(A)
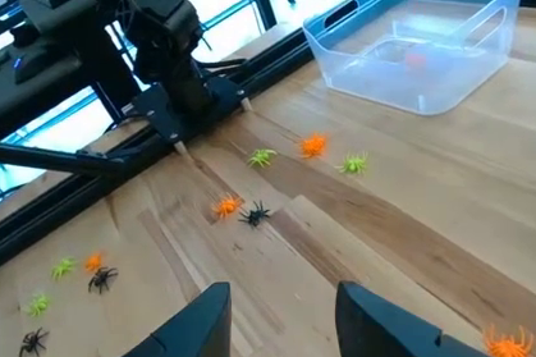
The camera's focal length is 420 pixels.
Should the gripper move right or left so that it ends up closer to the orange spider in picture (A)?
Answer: right
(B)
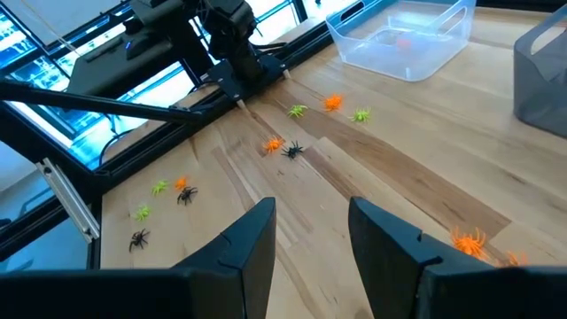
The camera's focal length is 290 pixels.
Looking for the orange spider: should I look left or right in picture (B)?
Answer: right
